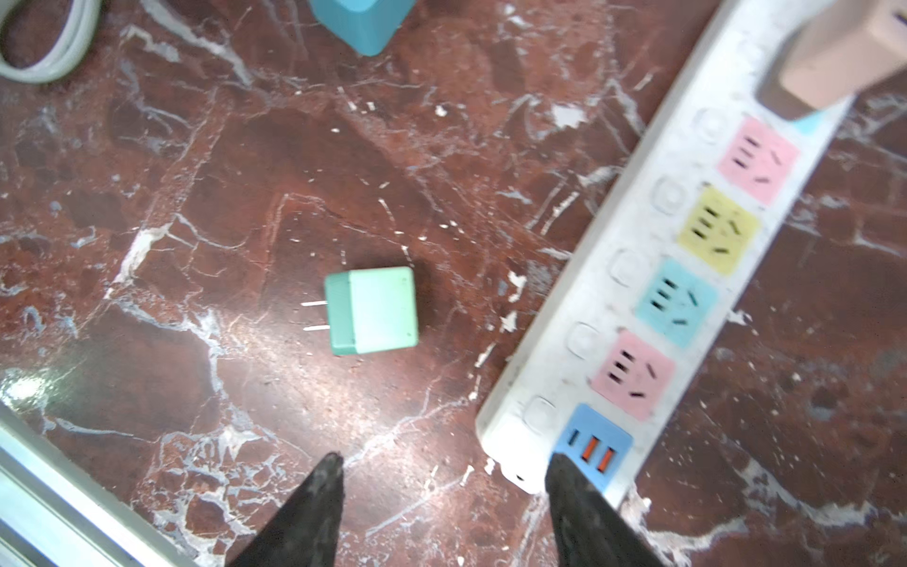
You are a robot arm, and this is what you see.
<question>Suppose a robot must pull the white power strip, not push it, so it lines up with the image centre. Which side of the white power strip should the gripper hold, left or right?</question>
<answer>left</answer>
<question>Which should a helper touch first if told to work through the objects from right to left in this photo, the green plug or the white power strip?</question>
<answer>the white power strip</answer>
